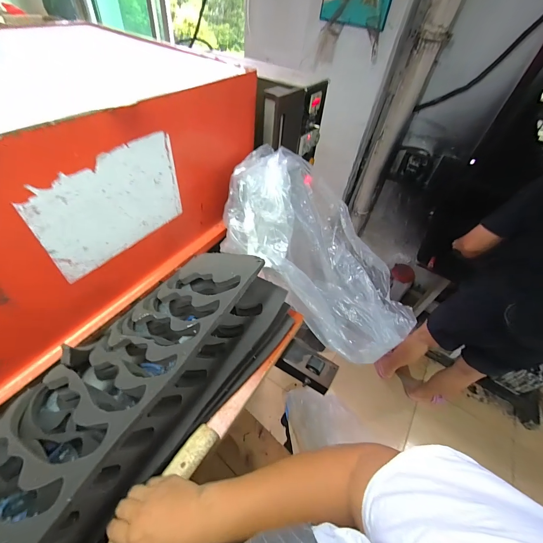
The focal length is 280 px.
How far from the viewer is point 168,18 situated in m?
1.971

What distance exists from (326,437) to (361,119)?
153.4 cm

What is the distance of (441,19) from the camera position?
3.304ft

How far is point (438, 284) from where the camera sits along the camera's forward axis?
153.8 centimetres

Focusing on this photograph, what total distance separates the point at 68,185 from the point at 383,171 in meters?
1.587

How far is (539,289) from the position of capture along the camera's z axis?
31.77 inches

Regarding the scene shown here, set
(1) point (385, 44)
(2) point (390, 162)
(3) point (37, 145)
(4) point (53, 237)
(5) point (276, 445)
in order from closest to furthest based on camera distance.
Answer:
1. (3) point (37, 145)
2. (4) point (53, 237)
3. (1) point (385, 44)
4. (5) point (276, 445)
5. (2) point (390, 162)

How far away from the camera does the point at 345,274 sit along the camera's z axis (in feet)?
2.741

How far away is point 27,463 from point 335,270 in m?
0.725

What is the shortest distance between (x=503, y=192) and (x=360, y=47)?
0.914 metres

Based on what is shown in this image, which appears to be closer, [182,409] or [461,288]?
[182,409]

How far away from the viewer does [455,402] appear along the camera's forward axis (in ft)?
5.204

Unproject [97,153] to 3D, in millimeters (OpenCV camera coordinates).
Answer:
(-246, -166, 391)

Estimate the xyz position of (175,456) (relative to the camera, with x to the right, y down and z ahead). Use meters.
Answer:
(-0.148, 0.288, 0.430)

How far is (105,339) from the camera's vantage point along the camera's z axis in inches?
20.42

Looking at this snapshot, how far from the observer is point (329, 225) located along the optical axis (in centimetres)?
80.4

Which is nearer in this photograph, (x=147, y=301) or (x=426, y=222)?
(x=147, y=301)

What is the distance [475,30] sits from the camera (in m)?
1.019

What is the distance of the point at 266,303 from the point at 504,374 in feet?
5.793

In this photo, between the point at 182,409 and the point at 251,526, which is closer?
the point at 251,526

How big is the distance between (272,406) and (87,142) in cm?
143.5

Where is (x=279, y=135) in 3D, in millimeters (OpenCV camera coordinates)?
(18, -329, 670)

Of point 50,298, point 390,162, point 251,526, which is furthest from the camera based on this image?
point 390,162
